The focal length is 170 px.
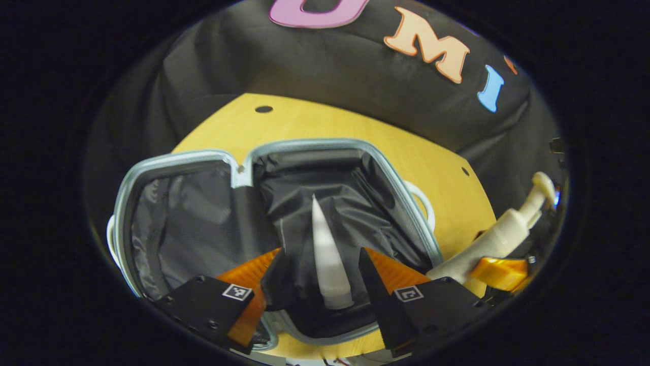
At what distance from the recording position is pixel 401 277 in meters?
0.083

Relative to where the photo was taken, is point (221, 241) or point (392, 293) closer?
point (392, 293)

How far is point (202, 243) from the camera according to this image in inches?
5.33

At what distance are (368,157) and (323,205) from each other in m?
0.119

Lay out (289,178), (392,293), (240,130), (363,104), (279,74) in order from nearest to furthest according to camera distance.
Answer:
(392,293) → (289,178) → (240,130) → (279,74) → (363,104)

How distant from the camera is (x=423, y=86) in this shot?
36.9cm

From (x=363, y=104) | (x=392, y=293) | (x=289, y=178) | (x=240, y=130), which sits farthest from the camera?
(x=363, y=104)

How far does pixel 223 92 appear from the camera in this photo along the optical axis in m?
0.423

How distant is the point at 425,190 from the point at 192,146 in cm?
58.9

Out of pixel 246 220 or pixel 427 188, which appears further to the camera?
pixel 427 188

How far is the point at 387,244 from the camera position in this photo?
0.221 meters

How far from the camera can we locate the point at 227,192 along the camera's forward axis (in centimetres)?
17.5

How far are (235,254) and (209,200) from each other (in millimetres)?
85

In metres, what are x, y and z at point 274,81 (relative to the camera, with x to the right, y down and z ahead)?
(-0.168, -0.396, 0.417)

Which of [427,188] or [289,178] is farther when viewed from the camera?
[427,188]

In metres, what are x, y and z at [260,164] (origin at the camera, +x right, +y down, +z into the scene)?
(-0.092, -0.036, 0.218)

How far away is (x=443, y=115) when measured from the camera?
0.445 meters

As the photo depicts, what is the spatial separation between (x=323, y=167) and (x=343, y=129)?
23.3 centimetres

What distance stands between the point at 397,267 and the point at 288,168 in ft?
0.683

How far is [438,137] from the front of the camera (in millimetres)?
547

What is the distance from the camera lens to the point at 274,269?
102mm

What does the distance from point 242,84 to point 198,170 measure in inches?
18.22

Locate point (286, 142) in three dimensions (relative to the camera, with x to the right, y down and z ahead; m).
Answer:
(-0.056, -0.072, 0.221)
